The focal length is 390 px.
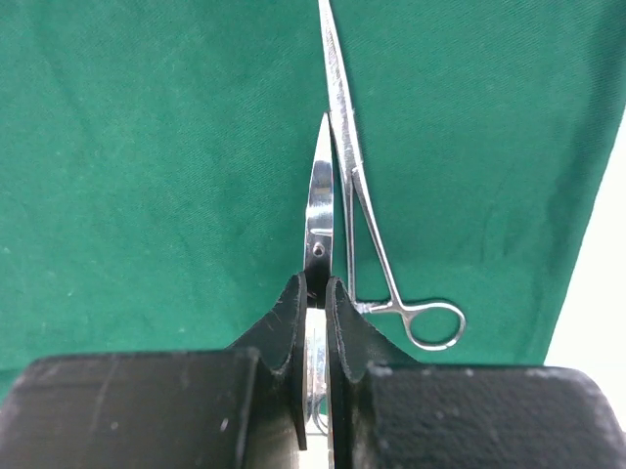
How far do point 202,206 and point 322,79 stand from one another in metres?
0.068

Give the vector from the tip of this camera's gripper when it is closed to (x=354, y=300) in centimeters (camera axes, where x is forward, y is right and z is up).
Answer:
(2.4, 1.7, -0.9)

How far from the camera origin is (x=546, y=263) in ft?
0.508

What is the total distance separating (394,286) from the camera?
16.8 cm

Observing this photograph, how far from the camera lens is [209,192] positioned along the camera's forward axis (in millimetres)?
151

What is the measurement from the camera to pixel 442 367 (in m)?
0.033

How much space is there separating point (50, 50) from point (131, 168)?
0.045 m

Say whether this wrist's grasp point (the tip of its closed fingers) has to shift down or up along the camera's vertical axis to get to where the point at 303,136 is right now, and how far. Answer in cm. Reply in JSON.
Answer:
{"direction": "up", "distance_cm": 5.5}

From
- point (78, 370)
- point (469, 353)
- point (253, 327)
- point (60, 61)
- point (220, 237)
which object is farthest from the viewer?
point (469, 353)

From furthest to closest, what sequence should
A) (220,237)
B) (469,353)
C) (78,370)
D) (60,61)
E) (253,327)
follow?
1. (469,353)
2. (220,237)
3. (60,61)
4. (253,327)
5. (78,370)

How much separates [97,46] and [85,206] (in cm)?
6.5

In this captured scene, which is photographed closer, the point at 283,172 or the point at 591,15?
the point at 591,15

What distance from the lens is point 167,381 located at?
1.28 inches

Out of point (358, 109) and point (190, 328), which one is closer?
point (358, 109)

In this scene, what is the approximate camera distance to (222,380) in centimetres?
3.3

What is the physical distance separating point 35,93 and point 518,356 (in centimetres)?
23.1

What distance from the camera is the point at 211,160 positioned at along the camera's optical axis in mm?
143

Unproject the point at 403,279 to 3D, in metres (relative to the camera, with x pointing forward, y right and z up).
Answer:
(0.167, 0.036, -0.017)

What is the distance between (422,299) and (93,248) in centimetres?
14.8

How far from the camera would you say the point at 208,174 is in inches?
5.77

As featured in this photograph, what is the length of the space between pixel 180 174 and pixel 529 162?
0.128 metres

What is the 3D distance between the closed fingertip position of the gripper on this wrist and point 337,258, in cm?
1.9

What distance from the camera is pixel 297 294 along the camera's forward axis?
0.121 meters

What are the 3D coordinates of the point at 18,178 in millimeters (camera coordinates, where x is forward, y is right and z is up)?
(154, -122, 25)

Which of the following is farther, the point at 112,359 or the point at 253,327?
the point at 253,327

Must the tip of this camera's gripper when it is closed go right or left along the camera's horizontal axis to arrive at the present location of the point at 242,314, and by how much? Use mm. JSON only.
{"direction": "left", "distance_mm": 36}

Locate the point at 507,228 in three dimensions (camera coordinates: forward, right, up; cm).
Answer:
(14.9, 7.2, 0.5)
